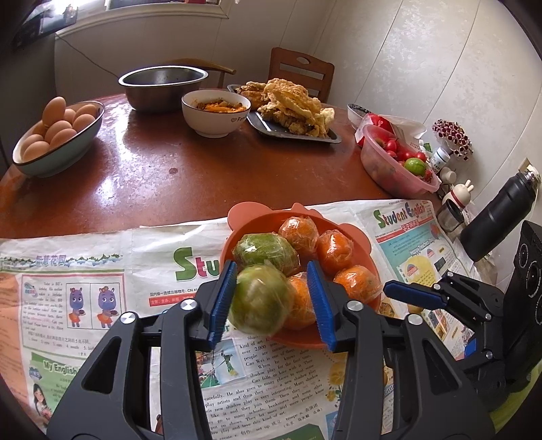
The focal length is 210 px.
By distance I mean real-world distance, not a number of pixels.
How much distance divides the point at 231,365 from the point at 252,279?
0.082 m

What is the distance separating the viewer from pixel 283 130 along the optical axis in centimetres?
39.6

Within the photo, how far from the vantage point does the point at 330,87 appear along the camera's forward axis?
3.424ft

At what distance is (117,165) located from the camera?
22.3 centimetres

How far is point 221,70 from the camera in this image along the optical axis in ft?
2.811

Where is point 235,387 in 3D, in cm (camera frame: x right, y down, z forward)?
(-2.7, 13.0, 11.8)

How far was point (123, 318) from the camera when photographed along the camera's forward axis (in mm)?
62

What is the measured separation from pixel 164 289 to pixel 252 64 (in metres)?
1.266

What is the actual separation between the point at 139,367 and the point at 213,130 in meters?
0.307

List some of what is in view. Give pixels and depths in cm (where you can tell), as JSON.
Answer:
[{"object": "blurred wrapped green fruit", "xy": [261, 301], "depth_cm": 10.9}, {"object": "black flask", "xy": [498, 220]}]

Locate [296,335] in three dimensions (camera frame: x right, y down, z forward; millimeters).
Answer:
(20, 95, 147)

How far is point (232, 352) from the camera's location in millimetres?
137

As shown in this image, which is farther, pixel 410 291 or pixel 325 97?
pixel 325 97

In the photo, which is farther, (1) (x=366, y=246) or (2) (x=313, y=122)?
(2) (x=313, y=122)

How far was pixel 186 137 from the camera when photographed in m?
0.298

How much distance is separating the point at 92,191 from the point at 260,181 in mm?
225

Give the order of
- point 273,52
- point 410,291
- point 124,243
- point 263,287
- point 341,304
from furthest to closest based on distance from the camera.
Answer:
point 273,52, point 124,243, point 410,291, point 263,287, point 341,304

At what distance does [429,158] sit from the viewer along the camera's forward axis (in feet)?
1.664
